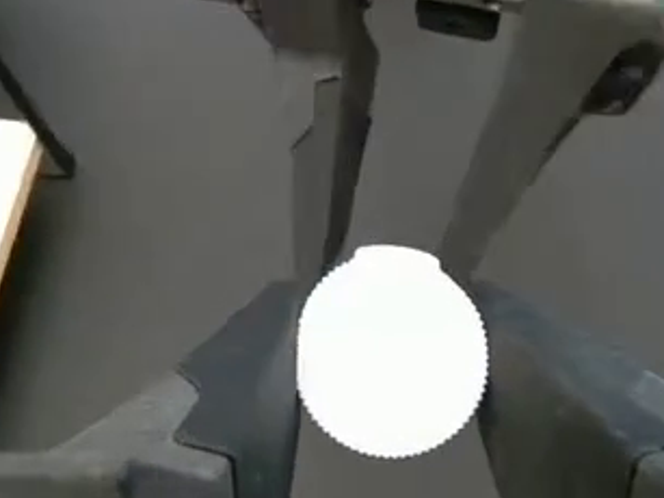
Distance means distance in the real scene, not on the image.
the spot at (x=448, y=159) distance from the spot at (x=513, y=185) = 229 millimetres
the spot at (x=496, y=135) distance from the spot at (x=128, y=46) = 309 millimetres
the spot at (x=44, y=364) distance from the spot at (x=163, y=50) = 188 millimetres
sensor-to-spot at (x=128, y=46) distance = 402 millimetres
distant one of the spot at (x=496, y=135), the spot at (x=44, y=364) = The spot at (x=44, y=364)
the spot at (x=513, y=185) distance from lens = 153 millimetres
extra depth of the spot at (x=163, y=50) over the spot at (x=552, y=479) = 324 millimetres
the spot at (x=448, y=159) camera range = 378 millimetres
